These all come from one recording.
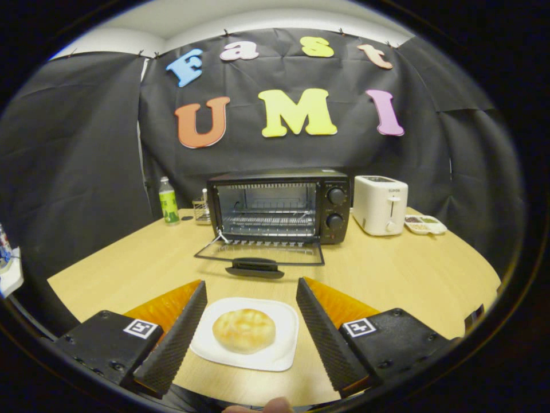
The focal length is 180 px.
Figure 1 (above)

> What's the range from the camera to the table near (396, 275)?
It's about 11.7 inches away.
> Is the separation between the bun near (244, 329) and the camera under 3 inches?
Nope
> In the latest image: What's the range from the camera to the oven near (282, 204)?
It's roughly 26.0 inches from the lens.
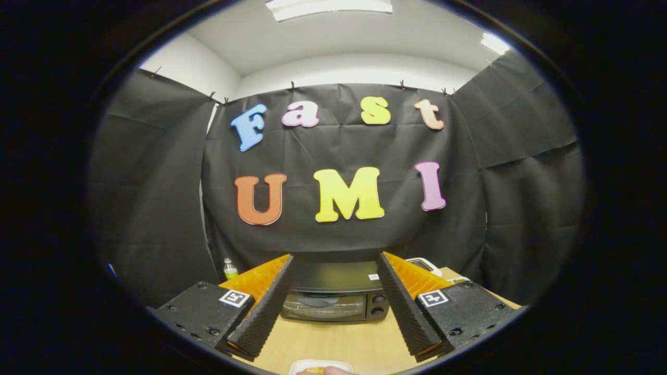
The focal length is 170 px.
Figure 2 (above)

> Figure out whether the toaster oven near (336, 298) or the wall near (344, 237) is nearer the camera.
Should be the toaster oven.
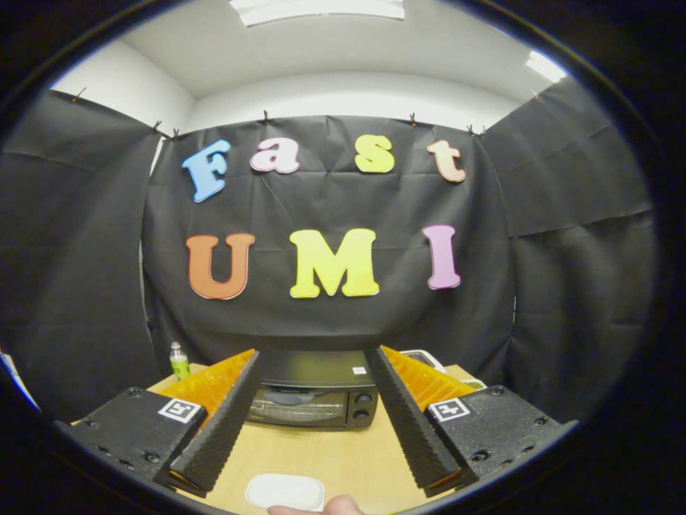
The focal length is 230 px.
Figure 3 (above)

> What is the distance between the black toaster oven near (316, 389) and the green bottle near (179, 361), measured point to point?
The distance is about 17.9 inches.
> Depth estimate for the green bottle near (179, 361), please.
19.6 inches or so.
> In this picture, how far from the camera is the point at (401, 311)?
Somewhere near 33.5 inches.
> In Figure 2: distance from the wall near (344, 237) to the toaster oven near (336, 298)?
17.0 inches or so.
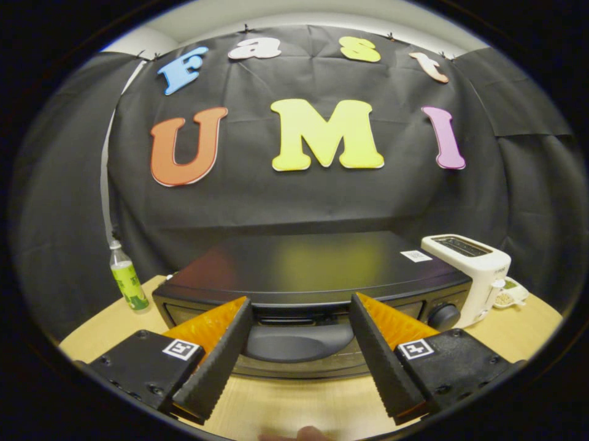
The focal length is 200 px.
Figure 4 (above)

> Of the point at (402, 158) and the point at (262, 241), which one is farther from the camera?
My answer is the point at (402, 158).
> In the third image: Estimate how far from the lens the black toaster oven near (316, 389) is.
About 16.2 inches from the camera.
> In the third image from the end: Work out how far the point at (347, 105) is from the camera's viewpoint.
Estimated at 35.9 inches.
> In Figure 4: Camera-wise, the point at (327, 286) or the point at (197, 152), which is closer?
the point at (327, 286)
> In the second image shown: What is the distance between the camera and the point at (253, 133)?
Around 34.7 inches.
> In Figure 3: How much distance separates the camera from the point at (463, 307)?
I'd estimate 35.1 inches.
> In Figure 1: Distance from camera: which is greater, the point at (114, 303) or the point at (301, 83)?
the point at (301, 83)
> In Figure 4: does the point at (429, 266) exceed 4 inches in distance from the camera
Yep
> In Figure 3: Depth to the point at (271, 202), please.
Approximately 35.5 inches.
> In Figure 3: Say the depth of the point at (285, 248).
Its depth is about 34.5 inches.
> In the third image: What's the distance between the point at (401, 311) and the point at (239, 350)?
My estimate is 26.3 inches.
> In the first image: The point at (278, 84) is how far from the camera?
The point at (278, 84) sits about 28.7 inches away.
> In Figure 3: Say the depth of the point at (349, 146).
Approximately 38.1 inches.
